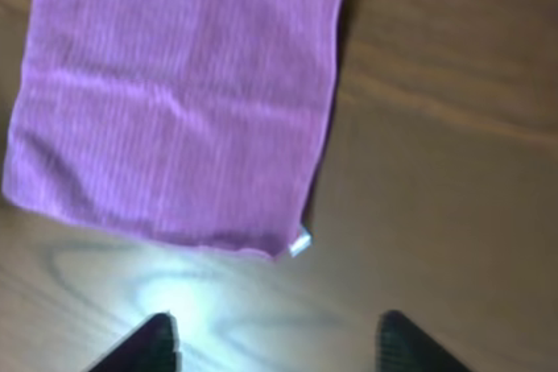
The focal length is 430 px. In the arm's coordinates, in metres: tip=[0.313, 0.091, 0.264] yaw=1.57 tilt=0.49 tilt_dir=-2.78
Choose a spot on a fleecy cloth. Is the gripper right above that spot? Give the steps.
Fleecy cloth: pixel (168, 125)
Going straight down, the gripper lands at: (333, 238)
Offset right in the image ≈ -0.150 m
Offset up in the image ≈ 0.099 m
Image right, in the arm's axes = (cos(yaw), sin(yaw)) = (cos(1.57), sin(1.57)) = (0.001, 1.000)
Image up, in the arm's axes = (-sin(yaw), cos(yaw)) = (-1.000, 0.001)
Move = offset right × image right + offset up × image up = -0.150 × (0.001, 1.000) + 0.099 × (-1.000, 0.001) = (-0.099, -0.150) m
New position = tip + move = (0.313, 0.091) + (-0.099, -0.150) = (0.214, -0.059) m
Distance to move = √((-0.099)² + (-0.150)²) = 0.180 m
Lined up (within 0.02 m)? 0.180 ≥ 0.02, so no
